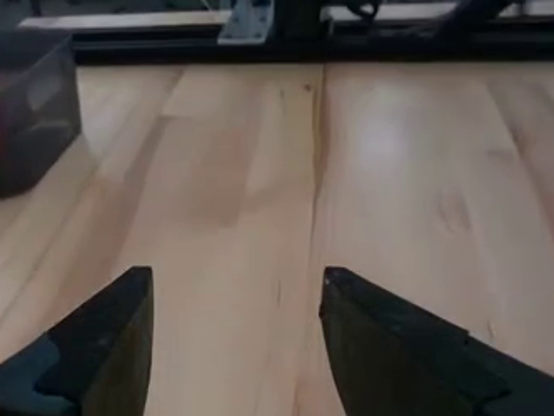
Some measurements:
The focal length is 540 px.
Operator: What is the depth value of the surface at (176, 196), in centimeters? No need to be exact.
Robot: 37 cm
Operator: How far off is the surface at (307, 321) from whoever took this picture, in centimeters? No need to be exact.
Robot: 28 cm
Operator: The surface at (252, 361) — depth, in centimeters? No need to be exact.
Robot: 26 cm
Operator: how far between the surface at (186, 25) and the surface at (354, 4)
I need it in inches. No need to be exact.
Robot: 7 in
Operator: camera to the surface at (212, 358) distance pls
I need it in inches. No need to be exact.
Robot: 10 in
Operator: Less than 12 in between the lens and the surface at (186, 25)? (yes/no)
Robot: no
